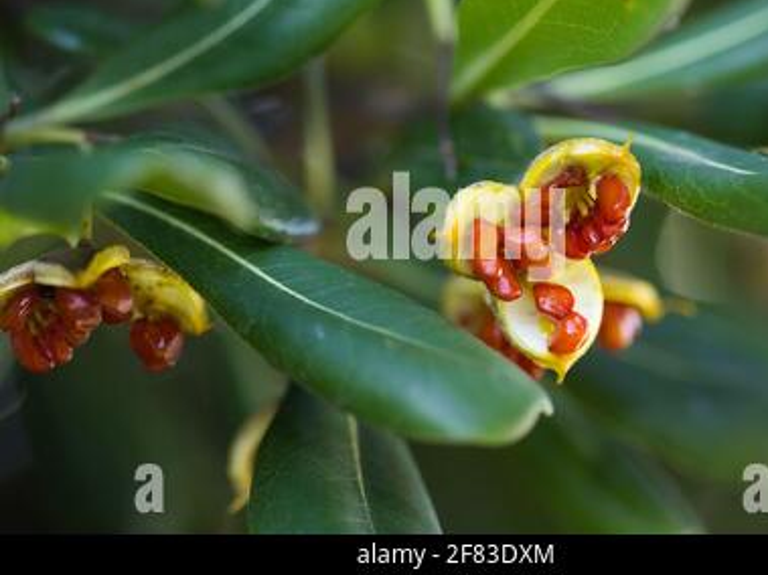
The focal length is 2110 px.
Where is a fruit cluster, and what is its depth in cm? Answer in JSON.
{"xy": [548, 254], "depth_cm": 24.2}
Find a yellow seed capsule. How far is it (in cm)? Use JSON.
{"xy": [588, 162], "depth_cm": 24.1}
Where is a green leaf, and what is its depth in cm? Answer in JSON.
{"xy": [343, 331], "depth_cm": 23.0}
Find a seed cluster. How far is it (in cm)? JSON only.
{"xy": [538, 250], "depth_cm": 24.1}
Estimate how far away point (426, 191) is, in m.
0.268
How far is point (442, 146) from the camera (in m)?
0.278
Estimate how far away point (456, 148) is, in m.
0.275
